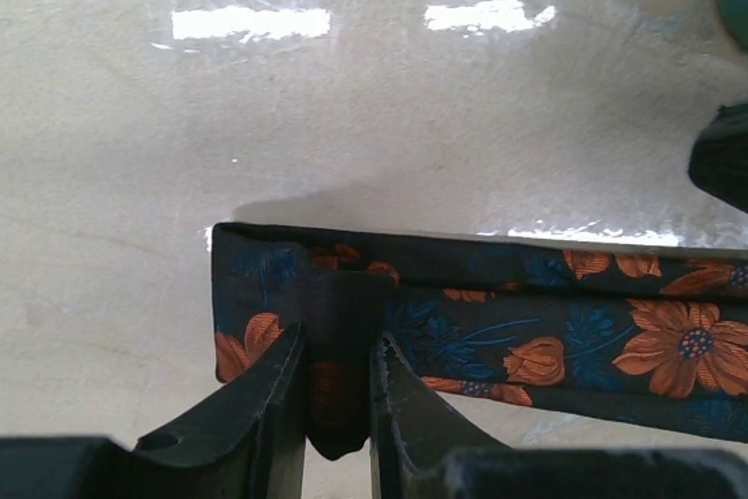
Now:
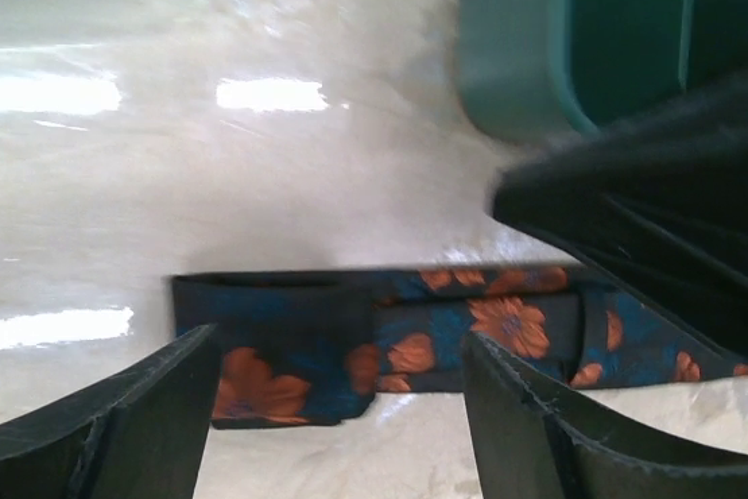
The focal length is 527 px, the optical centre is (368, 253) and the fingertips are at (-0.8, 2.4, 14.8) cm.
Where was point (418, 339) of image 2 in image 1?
[547, 344]
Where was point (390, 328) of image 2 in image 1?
[507, 324]
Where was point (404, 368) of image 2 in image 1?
[522, 378]
